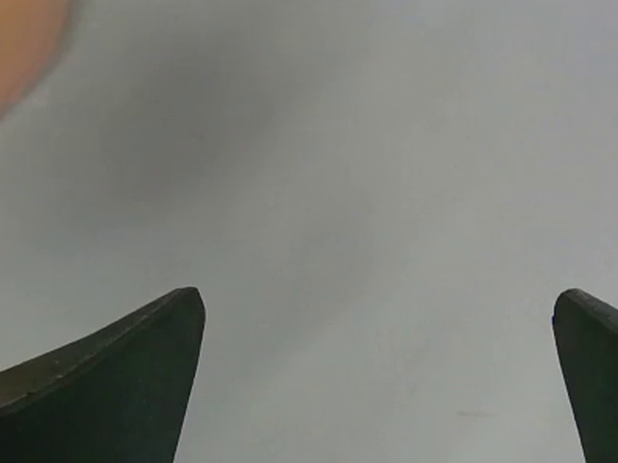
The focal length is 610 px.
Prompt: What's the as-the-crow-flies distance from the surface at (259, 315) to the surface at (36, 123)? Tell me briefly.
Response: I get 120 mm.

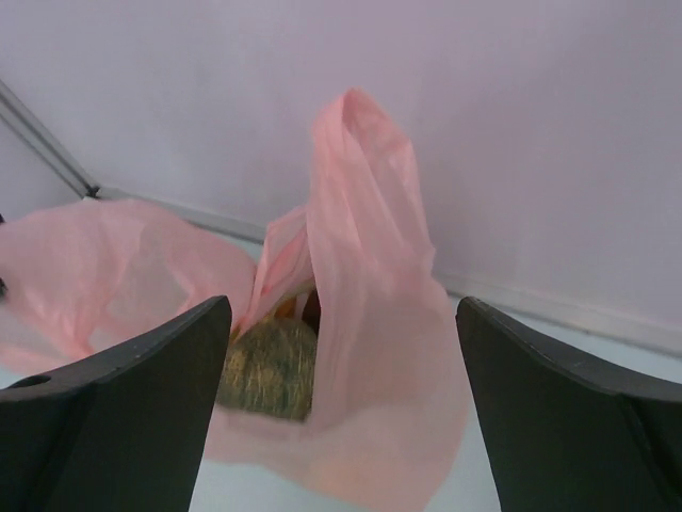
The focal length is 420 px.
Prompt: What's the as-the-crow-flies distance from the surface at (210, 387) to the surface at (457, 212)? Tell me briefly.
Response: I get 334 mm.

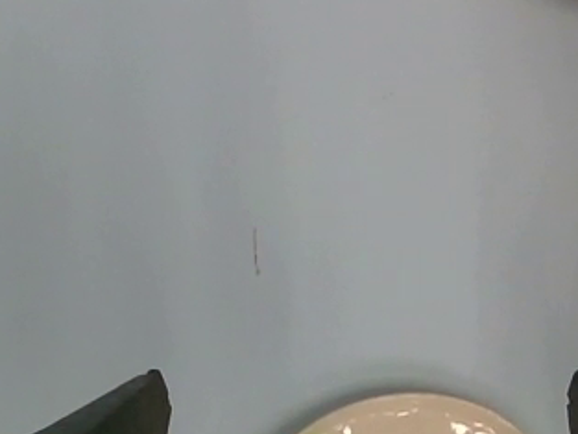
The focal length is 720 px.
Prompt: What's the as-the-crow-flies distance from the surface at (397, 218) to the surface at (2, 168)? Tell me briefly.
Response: I get 207 mm.

